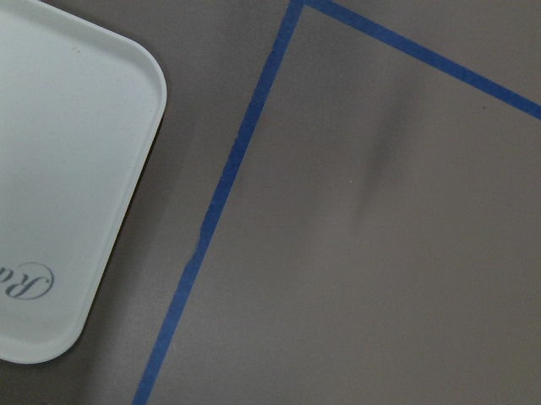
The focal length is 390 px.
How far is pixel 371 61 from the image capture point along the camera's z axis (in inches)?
11.16

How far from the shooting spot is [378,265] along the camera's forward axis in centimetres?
30.0

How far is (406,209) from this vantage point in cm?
29.9

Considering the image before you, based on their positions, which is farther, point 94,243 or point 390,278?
point 390,278

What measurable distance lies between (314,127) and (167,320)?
17.5 centimetres

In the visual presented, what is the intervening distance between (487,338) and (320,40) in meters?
0.273

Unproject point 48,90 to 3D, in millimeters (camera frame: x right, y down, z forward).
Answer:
(-143, -71, 251)

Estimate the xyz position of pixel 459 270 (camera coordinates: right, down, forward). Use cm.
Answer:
(15.1, 5.6, 31.1)

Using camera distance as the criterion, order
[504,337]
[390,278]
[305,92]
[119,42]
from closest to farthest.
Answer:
1. [119,42]
2. [305,92]
3. [390,278]
4. [504,337]

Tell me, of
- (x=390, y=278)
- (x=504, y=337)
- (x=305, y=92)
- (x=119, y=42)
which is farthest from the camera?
(x=504, y=337)

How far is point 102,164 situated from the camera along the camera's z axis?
261mm

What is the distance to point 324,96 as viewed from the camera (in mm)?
281

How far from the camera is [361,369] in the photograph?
30.7cm

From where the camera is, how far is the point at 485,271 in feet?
1.033

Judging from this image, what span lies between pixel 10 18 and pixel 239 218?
0.194 metres

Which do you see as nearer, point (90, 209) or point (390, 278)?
point (90, 209)

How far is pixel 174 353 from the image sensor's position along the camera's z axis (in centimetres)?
28.4

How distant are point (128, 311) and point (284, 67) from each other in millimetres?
205

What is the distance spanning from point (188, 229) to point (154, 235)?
0.079 ft

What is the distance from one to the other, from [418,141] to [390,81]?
0.050 m

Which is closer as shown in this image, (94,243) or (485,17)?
(94,243)

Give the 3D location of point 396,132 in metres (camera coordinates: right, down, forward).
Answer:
(0.094, -0.051, 0.292)

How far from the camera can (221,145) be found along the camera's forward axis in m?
0.274
